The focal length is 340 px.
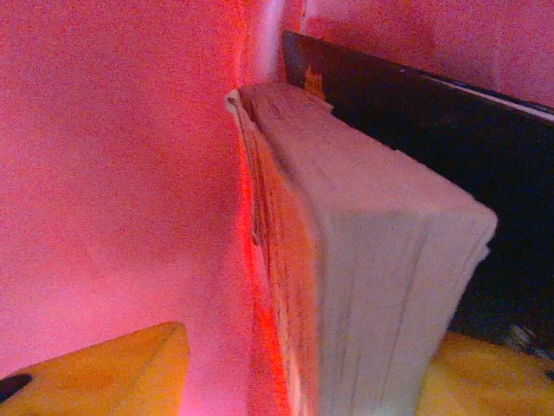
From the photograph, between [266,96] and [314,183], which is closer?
[314,183]

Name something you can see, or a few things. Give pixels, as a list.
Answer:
- black book (450, 156)

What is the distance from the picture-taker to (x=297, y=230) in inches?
2.49

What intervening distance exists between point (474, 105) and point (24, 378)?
4.21 inches

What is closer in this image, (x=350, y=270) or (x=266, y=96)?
(x=350, y=270)

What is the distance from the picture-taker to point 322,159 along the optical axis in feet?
0.241

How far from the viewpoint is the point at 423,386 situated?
6.7 cm

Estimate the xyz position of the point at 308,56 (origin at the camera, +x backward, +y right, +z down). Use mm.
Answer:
(-128, 12, -58)

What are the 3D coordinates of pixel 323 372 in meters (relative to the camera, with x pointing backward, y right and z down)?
(-0.066, 0.009, 0.031)

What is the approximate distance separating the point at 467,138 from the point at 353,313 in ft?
0.163

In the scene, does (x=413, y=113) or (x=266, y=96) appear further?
(x=266, y=96)

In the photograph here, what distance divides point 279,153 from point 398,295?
0.130ft

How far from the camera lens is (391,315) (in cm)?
6.1

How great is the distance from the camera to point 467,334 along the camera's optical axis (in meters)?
0.086

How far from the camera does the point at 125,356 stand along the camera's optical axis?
0.071m

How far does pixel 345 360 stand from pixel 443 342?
2.4 centimetres

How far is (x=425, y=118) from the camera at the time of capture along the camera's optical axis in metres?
0.088

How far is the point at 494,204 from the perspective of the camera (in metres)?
0.074
